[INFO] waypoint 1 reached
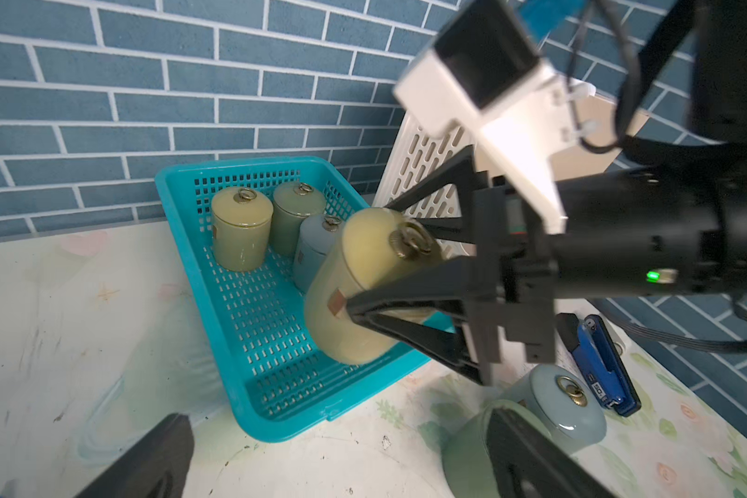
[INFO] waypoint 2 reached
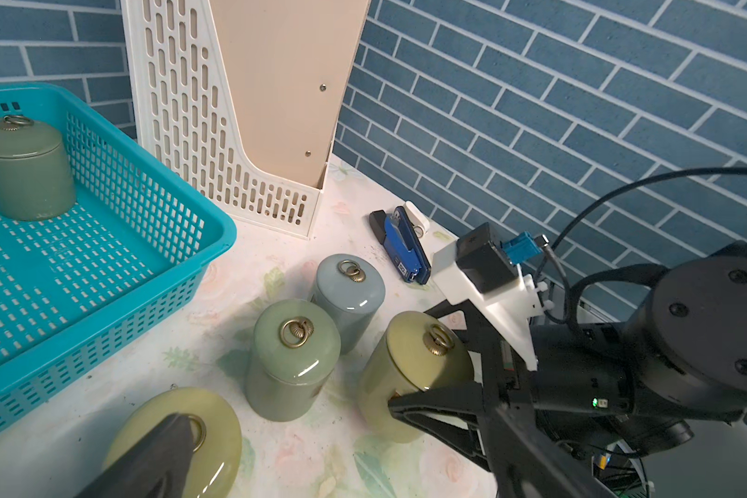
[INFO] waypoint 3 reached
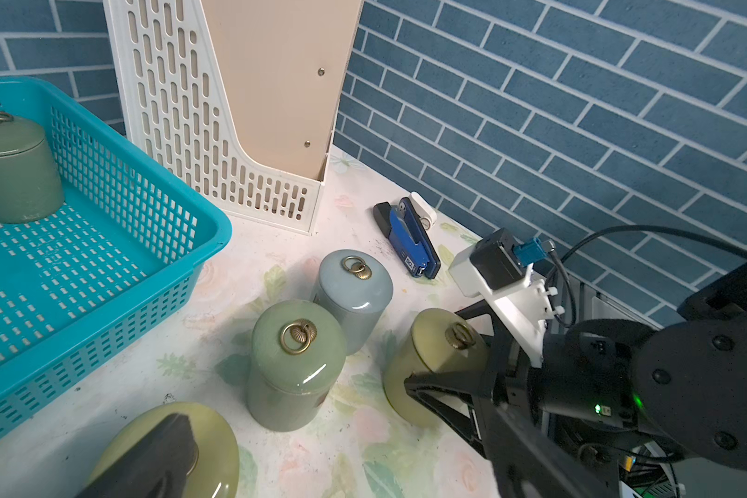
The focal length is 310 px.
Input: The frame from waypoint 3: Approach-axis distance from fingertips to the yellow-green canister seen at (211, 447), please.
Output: Approximately 51 mm.
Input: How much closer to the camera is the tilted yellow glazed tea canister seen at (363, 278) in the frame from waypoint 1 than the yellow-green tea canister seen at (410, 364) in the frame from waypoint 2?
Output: 82 mm.
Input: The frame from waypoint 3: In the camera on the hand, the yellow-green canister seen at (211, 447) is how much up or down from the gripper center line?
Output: Down 101 mm.
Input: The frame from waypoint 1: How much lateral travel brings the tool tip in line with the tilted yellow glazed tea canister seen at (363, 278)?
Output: Right 13 mm.
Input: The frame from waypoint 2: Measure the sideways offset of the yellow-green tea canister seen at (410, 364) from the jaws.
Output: Right 57 mm.
